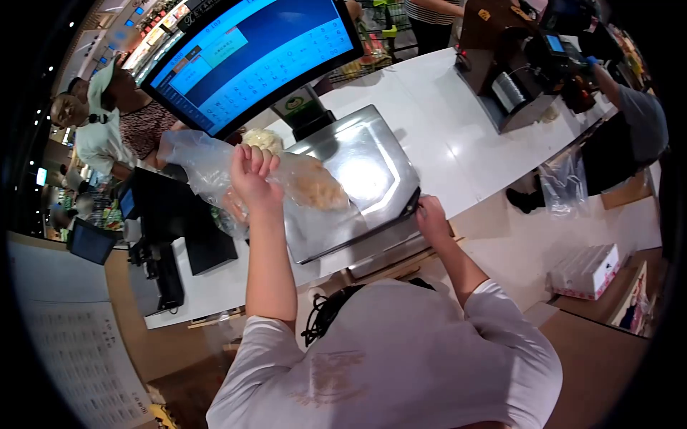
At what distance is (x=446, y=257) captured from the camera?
45.1cm

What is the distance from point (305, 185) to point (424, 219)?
284 mm

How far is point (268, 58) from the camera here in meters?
0.312

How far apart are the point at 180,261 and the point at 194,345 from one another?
1.736 feet

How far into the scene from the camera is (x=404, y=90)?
67.3 centimetres

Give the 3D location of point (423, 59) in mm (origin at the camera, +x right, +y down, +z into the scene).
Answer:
(322, -593, 685)

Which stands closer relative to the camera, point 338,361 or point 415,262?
point 338,361

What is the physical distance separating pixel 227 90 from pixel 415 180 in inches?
17.67

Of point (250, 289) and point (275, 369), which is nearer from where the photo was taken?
point (275, 369)

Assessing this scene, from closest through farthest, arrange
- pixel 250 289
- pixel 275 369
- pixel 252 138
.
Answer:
pixel 275 369, pixel 250 289, pixel 252 138

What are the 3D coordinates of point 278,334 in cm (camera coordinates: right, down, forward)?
(-10.1, 20.1, 29.9)

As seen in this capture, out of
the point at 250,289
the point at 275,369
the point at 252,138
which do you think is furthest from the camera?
the point at 252,138

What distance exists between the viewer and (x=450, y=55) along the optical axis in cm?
66.2

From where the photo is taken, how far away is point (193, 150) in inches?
10.61

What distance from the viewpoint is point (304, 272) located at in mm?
670

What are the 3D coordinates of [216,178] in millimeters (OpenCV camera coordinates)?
(-197, -48, 305)

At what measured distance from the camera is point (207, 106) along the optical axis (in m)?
0.342

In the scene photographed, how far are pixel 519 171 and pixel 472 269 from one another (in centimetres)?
42.2

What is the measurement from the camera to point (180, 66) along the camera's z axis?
243 mm

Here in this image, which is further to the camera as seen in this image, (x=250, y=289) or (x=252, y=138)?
(x=252, y=138)

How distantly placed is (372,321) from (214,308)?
795mm

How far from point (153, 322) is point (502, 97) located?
6.516ft

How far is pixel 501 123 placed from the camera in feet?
1.841
